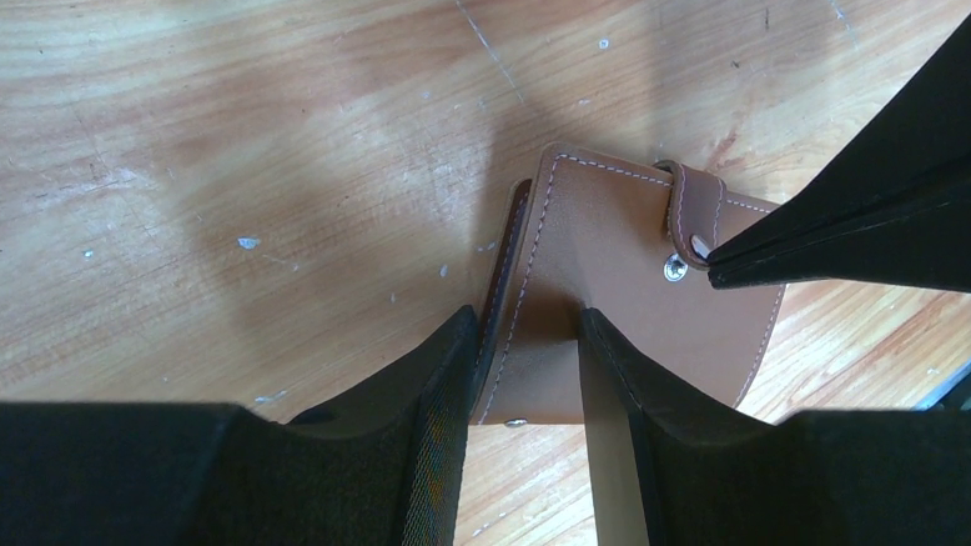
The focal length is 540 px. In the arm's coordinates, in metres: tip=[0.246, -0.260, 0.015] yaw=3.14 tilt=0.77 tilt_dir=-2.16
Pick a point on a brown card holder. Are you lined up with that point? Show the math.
Brown card holder: at (612, 215)
Where the gripper would land if it went straight down: (525, 318)
Gap right in the picture ≈ 0.021 m
Gap up in the picture ≈ 0.028 m
Picture right, in the arm's axes = (cos(yaw), sin(yaw)) = (cos(3.14), sin(3.14)) = (-1.000, 0.002)
Picture up, in the arm's axes = (-sin(yaw), cos(yaw)) = (-0.002, -1.000)
Move = gap right × picture right + gap up × picture up = 0.021 × (-1.000, 0.002) + 0.028 × (-0.002, -1.000) = (-0.021, -0.028) m
Goal = tip + move = (0.246, -0.260) + (-0.021, -0.028) = (0.225, -0.288) m
Distance to move = √((-0.021)² + (-0.028)²) = 0.035 m
Lined up (within 0.02 m)? 0.035 ≥ 0.02, so no
